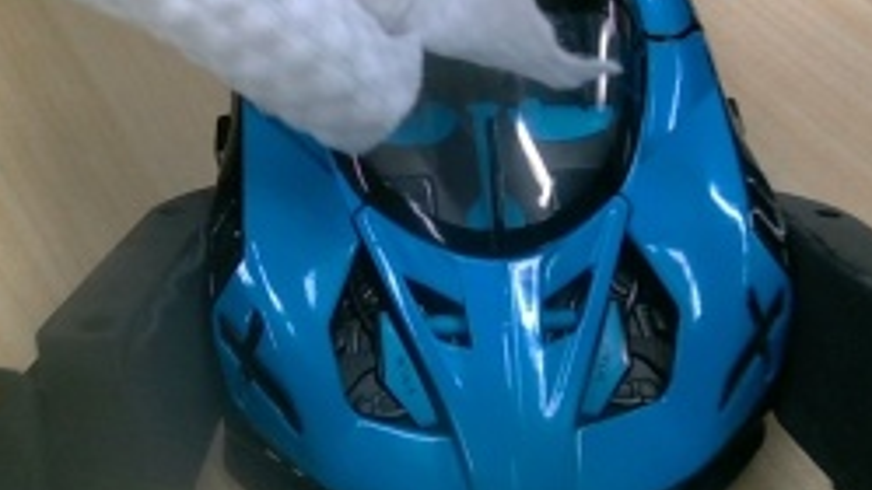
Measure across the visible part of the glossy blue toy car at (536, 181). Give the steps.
Physical span ≈ 5.7 cm
Endpoints: (216, 291), (733, 114)
Span in the image = √((733 − 216)² + (291 − 114)²) = 546 px
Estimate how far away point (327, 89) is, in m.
0.064
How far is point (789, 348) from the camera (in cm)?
7.9
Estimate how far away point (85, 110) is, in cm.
12.6
